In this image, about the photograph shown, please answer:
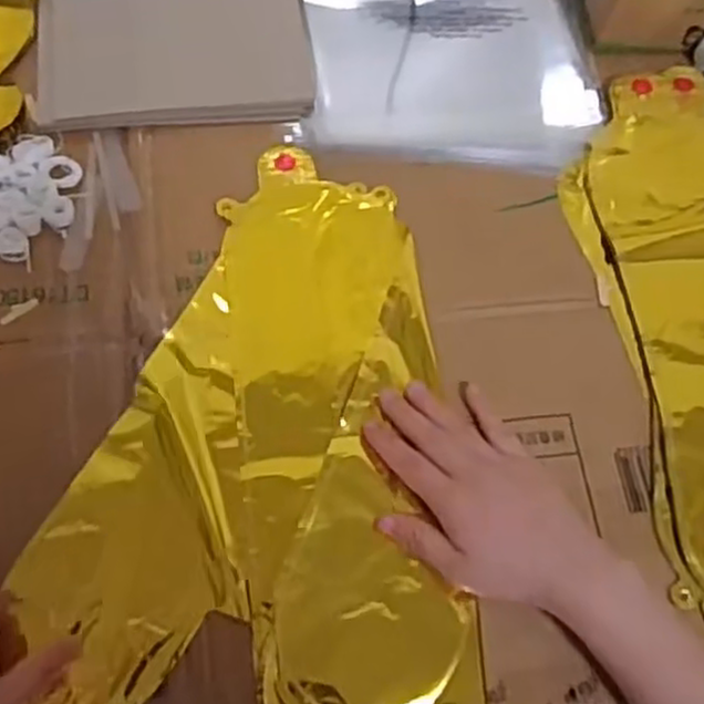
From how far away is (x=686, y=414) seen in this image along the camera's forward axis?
536 millimetres

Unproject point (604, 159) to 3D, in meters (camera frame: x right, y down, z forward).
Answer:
(0.183, -0.140, 0.612)

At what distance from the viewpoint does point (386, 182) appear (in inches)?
23.40

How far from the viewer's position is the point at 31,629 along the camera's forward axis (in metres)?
0.44

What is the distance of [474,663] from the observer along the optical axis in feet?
1.53

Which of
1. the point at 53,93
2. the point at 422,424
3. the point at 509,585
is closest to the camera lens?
the point at 509,585

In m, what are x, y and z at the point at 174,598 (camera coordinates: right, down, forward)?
(-0.104, 0.143, 0.465)

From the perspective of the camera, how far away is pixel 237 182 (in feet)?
1.88

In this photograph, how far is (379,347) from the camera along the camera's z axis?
532 millimetres

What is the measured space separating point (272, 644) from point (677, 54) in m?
0.56

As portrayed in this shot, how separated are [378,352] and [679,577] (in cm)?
22.3

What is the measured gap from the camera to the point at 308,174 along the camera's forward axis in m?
0.58

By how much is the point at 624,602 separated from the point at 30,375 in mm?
372

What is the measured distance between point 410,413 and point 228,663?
183 mm

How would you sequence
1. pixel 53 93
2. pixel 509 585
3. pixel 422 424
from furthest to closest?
pixel 53 93 → pixel 422 424 → pixel 509 585

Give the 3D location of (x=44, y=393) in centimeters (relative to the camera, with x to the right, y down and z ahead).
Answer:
(-19.5, 2.6, 49.9)

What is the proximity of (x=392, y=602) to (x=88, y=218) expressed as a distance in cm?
32.5

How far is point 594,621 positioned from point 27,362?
36.8cm

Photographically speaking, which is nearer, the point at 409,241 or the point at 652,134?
the point at 409,241

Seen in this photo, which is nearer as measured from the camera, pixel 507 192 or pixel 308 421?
pixel 308 421

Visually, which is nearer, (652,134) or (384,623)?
(384,623)

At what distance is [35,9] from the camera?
619 millimetres

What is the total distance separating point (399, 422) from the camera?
0.51 m
